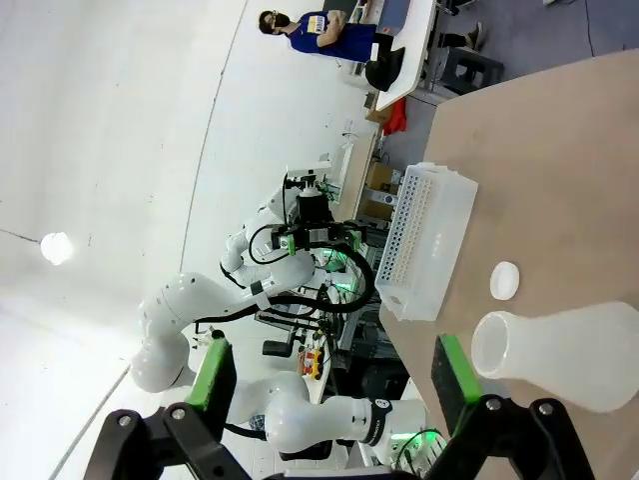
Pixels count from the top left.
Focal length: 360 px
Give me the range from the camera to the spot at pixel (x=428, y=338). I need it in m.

0.656

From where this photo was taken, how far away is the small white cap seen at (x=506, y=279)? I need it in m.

0.453

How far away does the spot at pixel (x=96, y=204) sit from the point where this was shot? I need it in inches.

160.6

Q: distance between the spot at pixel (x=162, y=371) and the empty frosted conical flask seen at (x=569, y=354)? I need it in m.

0.717

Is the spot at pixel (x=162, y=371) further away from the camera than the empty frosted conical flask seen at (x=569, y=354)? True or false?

true

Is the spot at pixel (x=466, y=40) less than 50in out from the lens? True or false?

false

